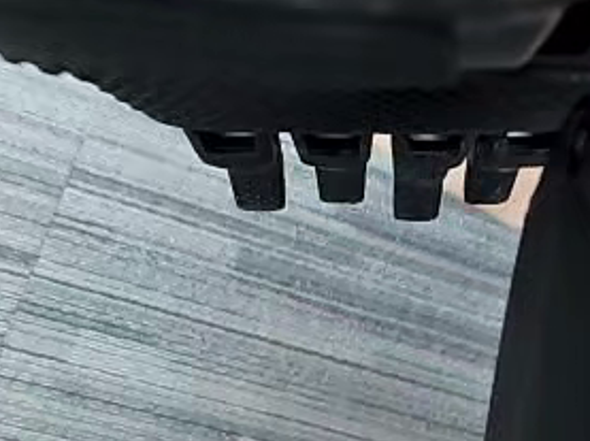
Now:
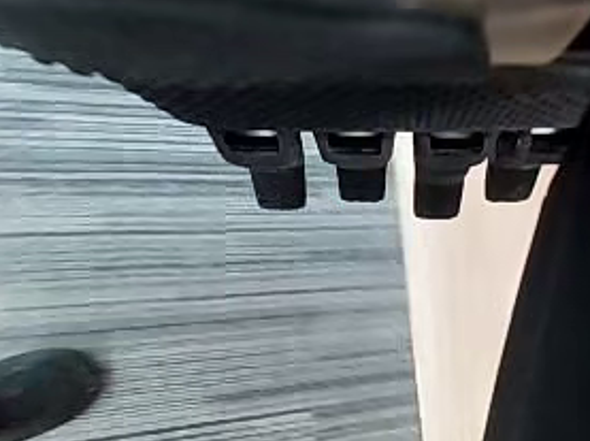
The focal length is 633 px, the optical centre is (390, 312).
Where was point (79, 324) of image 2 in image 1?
out of view
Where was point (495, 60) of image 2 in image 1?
on the gripper
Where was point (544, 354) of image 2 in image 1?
on the gripper
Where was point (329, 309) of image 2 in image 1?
out of view
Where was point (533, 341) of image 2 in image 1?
on the gripper
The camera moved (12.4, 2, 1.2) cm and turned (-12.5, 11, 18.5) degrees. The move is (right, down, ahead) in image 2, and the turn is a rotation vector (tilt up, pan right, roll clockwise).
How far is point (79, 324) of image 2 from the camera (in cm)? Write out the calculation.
Same point in image 1: out of view, so can't triangulate
Depth by eye ≈ 55.9 cm
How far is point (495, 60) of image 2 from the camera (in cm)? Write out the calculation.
Same point in image 1: it moves with the camera, so can't triangulate
Depth by eye ≈ 5.6 cm
